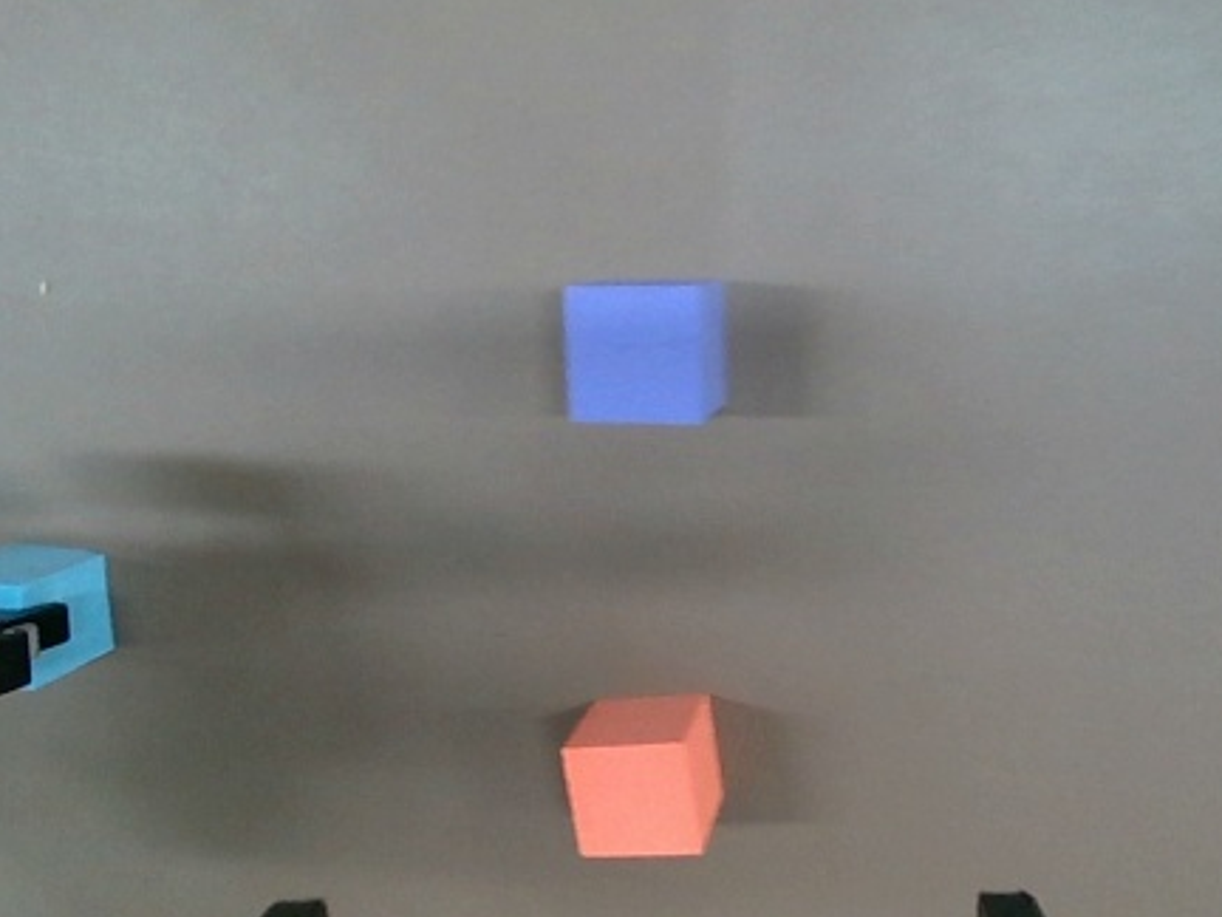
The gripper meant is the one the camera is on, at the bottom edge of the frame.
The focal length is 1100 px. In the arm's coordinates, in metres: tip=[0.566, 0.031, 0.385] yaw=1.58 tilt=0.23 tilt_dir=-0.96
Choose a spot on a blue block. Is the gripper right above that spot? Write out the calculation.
Blue block: at (643, 341)
Where the gripper would land: (850, 448)
Offset right in the image ~ -0.084 m
Offset up in the image ~ 0.057 m
Image right, in the arm's axes = (cos(yaw), sin(yaw)) = (cos(1.58), sin(1.58)) = (-0.009, 1.000)
Image up, in the arm's axes = (-sin(yaw), cos(yaw)) = (-1.000, -0.009)
Move = offset right * image right + offset up * image up = -0.084 * (-0.009, 1.000) + 0.057 * (-1.000, -0.009) = (-0.056, -0.085) m
New position = tip + move = (0.566, 0.031) + (-0.056, -0.085) = (0.510, -0.054) m
Length of the move = sqrt((-0.056)**2 + (-0.085)**2) = 0.102 m
Lined up (within 0.02 m)? 0.102 >= 0.02, so no
